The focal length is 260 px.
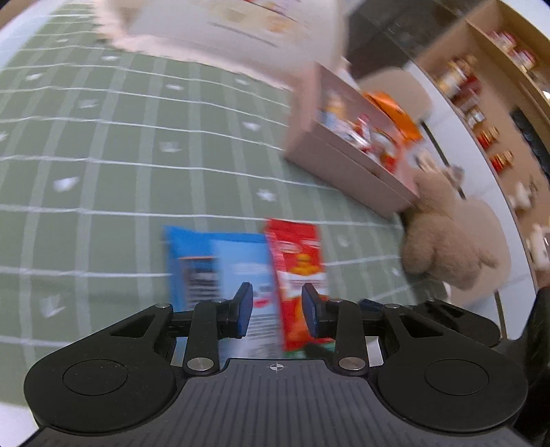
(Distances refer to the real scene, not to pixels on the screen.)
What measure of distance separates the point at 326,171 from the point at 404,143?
0.25 metres

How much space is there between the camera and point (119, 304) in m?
0.15

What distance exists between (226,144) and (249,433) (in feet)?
0.88

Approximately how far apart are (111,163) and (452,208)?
46.9 cm

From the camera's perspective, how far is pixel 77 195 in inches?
6.26

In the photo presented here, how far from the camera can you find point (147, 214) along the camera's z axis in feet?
0.62

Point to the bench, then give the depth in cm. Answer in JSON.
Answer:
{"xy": [103, 172], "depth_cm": 18.0}

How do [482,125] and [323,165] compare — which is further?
[482,125]

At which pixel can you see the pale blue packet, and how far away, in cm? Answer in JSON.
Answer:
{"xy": [241, 272], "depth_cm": 20.2}

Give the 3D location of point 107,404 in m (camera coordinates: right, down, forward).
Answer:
(-0.038, 0.040, 0.038)

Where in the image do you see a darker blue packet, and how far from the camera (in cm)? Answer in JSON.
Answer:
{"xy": [186, 254], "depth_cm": 18.2}

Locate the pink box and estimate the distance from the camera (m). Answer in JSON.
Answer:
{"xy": [344, 165], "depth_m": 0.304}

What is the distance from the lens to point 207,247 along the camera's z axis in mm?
196

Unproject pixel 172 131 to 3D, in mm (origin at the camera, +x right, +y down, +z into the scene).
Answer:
(-105, -97, 235)

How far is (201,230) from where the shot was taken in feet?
0.69

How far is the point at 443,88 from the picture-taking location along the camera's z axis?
103.2 cm

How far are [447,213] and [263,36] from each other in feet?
1.35

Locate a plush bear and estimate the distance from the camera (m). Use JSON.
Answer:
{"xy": [443, 237], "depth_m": 0.321}

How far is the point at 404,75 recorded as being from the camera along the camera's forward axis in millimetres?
1077

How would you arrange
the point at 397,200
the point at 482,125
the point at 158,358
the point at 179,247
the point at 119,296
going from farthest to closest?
the point at 482,125, the point at 397,200, the point at 179,247, the point at 119,296, the point at 158,358

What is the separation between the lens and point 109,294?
0.487 ft

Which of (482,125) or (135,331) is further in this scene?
(482,125)

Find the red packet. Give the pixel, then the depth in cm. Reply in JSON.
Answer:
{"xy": [299, 268], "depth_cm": 23.2}
